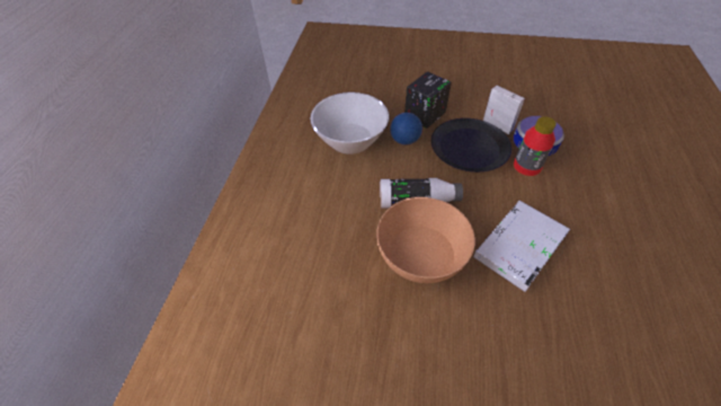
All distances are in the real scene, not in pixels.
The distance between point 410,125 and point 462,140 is 119 mm.
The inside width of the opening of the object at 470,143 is 147 mm.
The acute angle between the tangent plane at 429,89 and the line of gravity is 89 deg.
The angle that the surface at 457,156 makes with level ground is 0 deg.
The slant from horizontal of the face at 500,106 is 90 deg.
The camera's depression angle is 51 deg.
